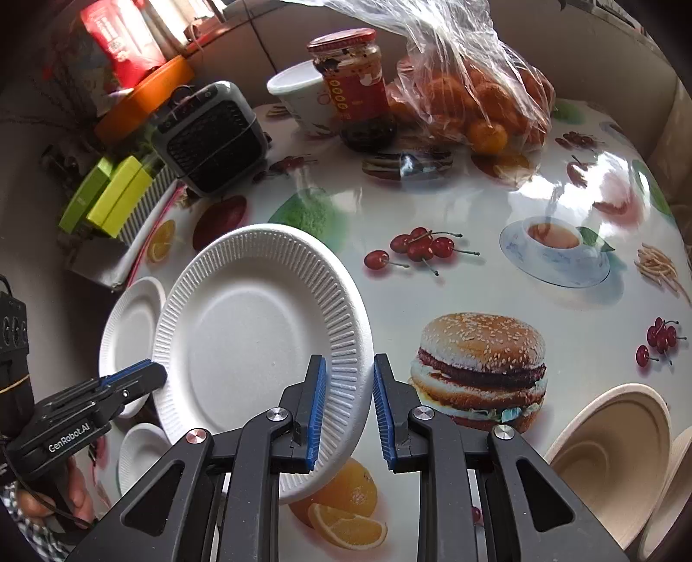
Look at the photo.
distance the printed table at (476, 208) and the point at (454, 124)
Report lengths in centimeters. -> 9 centimeters
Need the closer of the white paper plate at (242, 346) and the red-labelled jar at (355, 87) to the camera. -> the white paper plate
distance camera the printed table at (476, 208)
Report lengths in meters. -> 0.20 meters
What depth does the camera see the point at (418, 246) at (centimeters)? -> 20 centimeters
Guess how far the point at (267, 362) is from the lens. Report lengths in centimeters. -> 15 centimeters
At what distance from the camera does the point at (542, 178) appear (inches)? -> 8 inches
